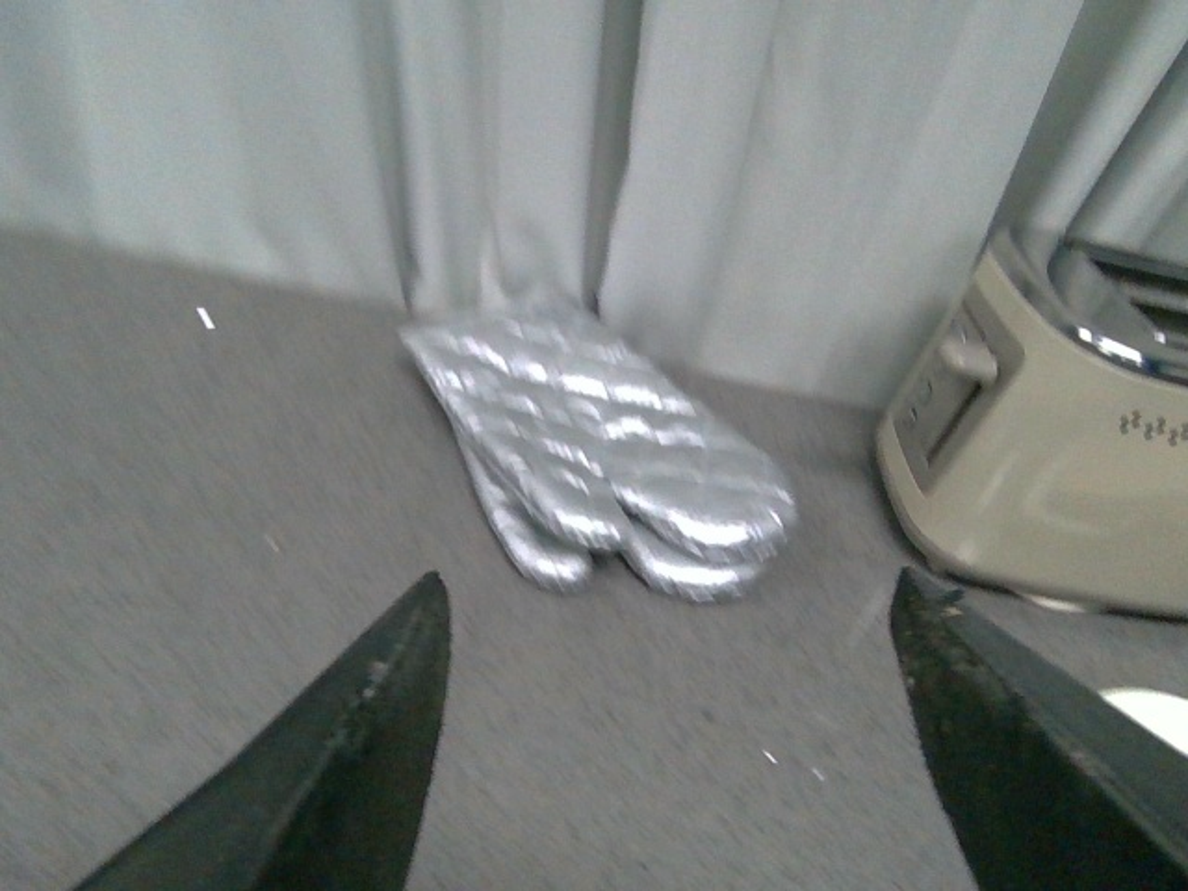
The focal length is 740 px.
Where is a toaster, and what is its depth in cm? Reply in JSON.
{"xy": [1033, 437], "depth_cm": 41.3}
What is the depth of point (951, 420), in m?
0.461
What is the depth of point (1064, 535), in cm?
44.3
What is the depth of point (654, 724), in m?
0.368
